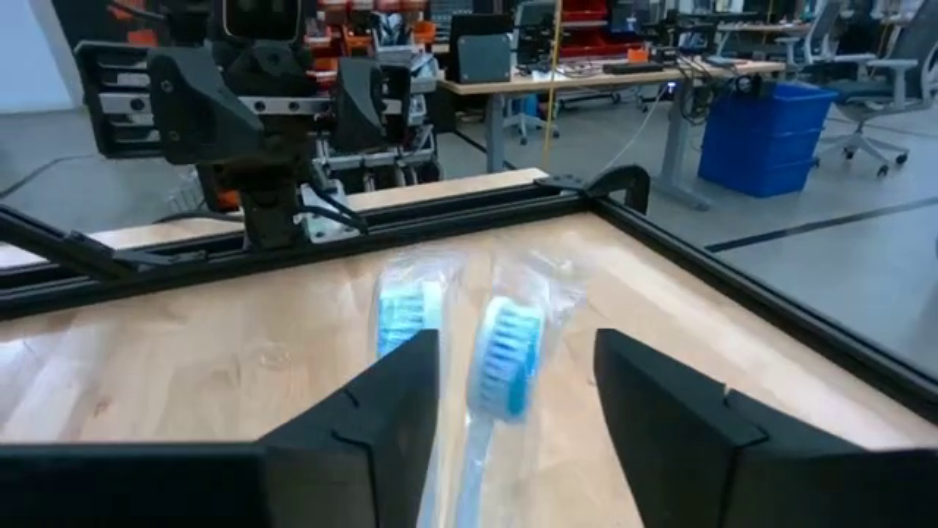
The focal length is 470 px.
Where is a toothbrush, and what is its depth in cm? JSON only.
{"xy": [506, 360], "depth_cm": 12.1}
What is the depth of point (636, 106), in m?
4.758
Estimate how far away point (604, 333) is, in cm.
10.3
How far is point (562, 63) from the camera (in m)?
2.406
